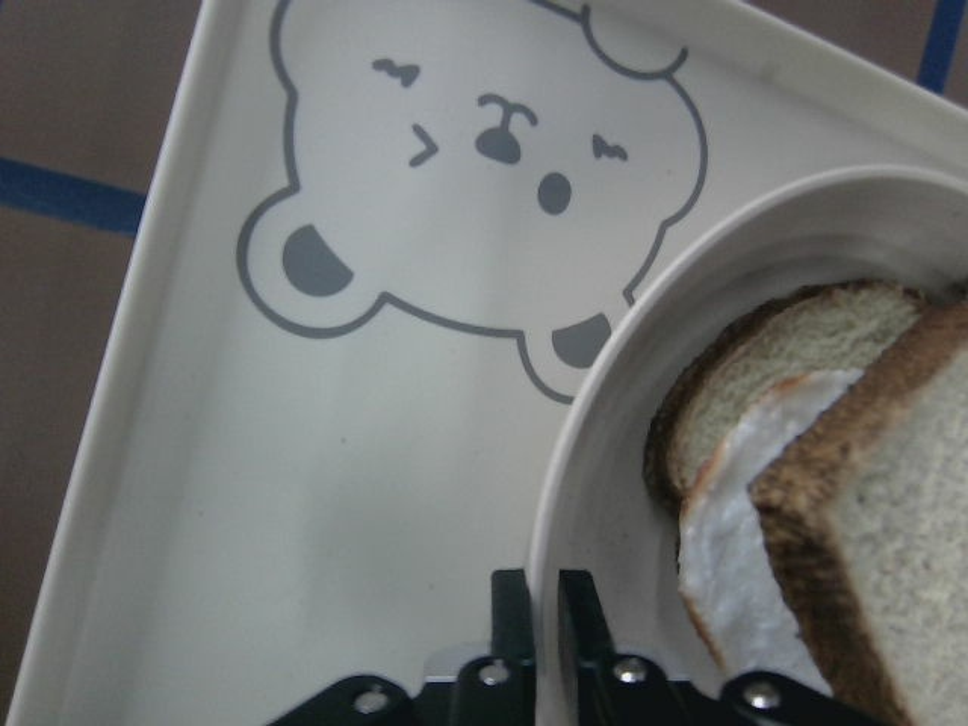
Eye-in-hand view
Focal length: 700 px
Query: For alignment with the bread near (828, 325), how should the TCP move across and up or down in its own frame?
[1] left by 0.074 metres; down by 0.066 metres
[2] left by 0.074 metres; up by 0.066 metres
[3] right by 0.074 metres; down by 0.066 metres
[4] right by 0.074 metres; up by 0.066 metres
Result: 4
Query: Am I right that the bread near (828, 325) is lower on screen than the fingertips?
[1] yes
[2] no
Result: 2
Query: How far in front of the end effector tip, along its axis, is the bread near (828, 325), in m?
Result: 0.023 metres
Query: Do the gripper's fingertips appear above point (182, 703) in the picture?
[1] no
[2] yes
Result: 2
